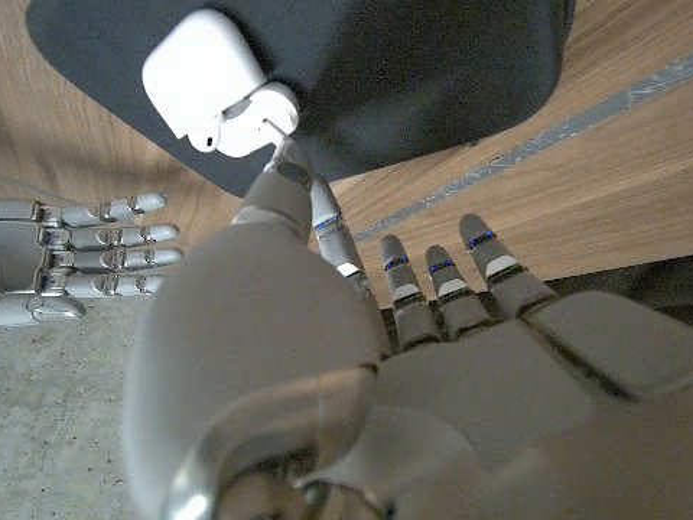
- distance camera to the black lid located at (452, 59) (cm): 13
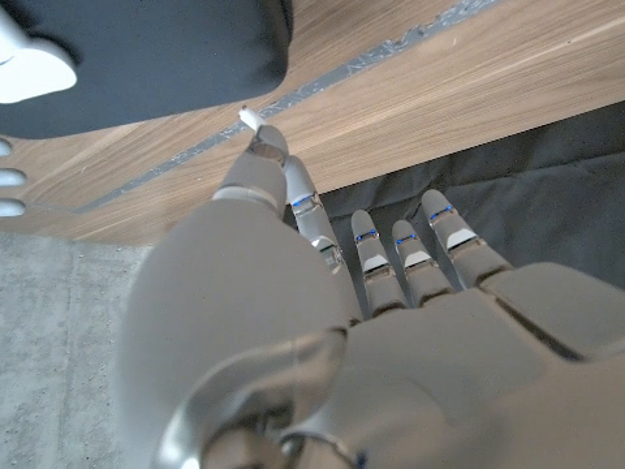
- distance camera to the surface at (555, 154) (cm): 42
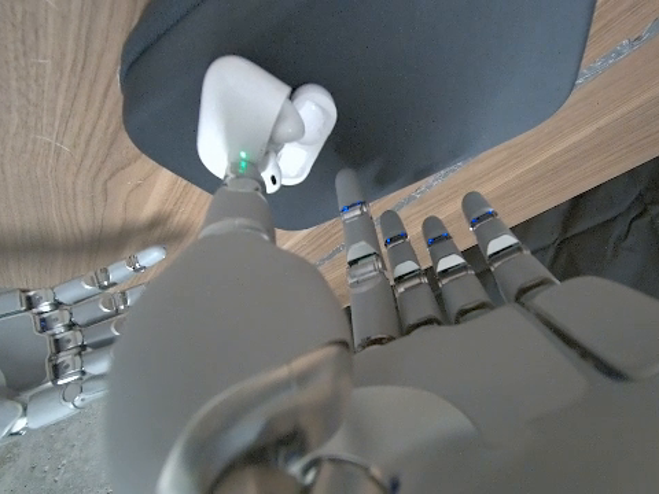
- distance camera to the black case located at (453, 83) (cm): 15
